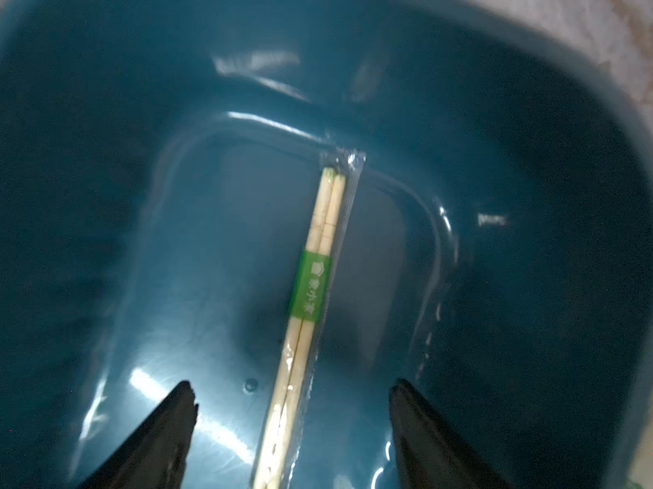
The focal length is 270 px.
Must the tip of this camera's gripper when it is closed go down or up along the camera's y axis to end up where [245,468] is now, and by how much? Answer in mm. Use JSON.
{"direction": "down", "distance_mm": 54}

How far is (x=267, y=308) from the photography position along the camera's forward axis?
5.28 inches

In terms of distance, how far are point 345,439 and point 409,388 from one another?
0.06m

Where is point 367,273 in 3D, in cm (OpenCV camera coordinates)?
(1.8, 1.3, 13.1)

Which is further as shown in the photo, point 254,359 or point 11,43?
point 254,359

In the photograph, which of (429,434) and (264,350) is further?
(264,350)

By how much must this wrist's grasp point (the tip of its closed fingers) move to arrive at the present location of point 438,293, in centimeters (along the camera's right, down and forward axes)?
(6.0, -2.9, 3.5)

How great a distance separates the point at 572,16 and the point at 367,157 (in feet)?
0.34

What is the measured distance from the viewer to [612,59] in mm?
127

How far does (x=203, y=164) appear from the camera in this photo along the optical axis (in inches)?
4.71

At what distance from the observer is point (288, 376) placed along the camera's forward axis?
132 mm

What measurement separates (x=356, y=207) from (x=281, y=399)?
0.306 feet

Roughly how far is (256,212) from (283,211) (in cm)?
1.3

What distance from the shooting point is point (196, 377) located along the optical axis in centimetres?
13.7

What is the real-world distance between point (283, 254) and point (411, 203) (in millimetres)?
63

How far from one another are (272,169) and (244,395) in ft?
0.34

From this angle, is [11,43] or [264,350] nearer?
[11,43]

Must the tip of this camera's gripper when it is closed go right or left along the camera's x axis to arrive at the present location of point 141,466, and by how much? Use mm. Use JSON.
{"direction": "left", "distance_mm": 30}

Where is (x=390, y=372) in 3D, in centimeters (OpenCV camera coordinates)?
(2.8, 5.4, 12.9)

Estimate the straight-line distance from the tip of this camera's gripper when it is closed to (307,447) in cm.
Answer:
5.2

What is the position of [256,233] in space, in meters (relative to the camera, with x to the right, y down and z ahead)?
(-0.034, -0.005, 0.129)

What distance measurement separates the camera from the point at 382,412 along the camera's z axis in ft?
0.42

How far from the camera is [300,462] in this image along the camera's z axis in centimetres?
12.9

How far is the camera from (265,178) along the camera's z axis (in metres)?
0.13

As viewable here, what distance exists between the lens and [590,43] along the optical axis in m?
0.13
